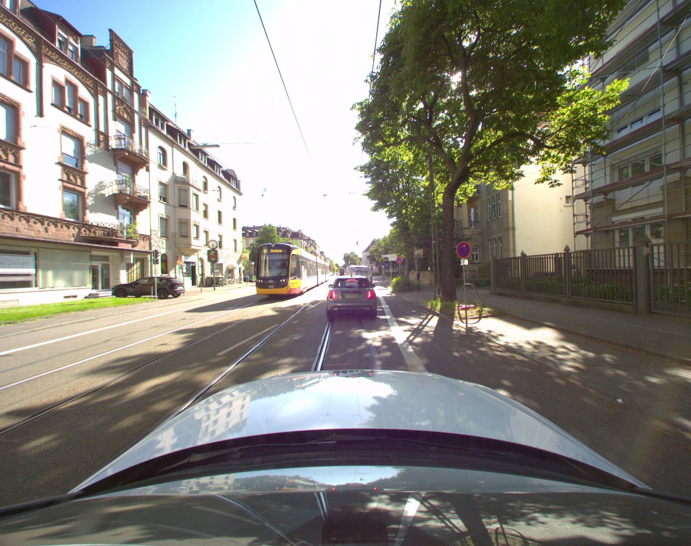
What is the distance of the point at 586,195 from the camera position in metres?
14.3

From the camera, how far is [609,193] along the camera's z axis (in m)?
13.8

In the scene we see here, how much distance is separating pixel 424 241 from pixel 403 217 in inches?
249

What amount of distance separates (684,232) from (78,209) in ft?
108

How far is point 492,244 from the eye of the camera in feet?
82.5

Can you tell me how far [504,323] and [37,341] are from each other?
41.9 ft

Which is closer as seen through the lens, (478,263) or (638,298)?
(638,298)

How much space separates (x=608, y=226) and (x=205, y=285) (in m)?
36.9

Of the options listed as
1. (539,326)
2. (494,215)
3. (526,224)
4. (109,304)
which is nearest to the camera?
(539,326)

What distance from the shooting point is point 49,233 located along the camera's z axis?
15404 mm

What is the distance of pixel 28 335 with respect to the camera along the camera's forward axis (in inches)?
305

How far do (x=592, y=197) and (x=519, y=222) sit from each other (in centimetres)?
768

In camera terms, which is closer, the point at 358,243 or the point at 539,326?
the point at 539,326

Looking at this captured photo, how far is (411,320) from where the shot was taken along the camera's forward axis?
8450 millimetres

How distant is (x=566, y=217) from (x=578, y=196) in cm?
981

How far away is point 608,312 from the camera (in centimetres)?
779

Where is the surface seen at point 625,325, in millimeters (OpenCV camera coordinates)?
(6538, 1274, 6155)

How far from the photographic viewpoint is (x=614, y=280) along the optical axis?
819 centimetres

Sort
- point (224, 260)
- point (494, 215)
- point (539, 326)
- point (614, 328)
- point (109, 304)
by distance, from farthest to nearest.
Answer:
point (224, 260), point (494, 215), point (109, 304), point (539, 326), point (614, 328)

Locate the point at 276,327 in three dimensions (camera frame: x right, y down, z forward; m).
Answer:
(-2.10, 1.58, 7.37)

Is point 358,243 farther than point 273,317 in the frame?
Yes

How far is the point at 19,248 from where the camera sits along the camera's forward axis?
14.1m

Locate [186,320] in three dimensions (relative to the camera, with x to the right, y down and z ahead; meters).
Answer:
(-5.79, 1.70, 9.16)
